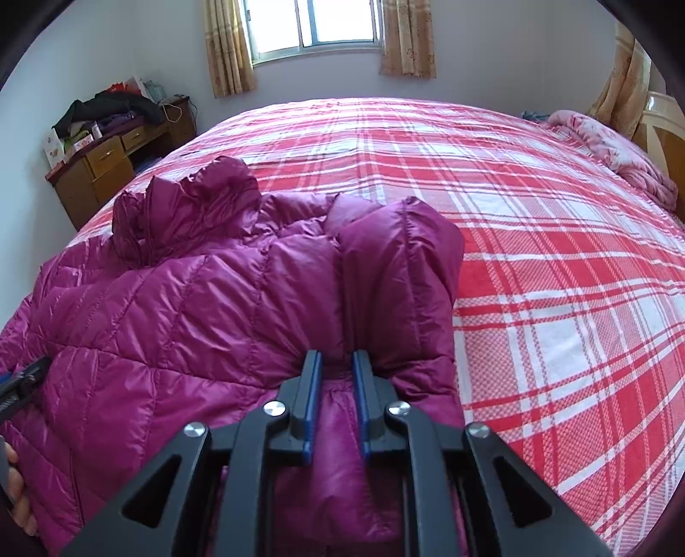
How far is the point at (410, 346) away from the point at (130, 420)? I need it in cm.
13.5 centimetres
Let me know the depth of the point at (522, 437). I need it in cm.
8.9 centimetres
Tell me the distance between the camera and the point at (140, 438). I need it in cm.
7.9 centimetres
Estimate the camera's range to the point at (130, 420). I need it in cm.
8.4 centimetres
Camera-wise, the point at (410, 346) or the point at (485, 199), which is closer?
The point at (410, 346)
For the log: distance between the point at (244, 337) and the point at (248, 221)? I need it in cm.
12.0 centimetres
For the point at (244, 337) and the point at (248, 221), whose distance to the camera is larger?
The point at (248, 221)
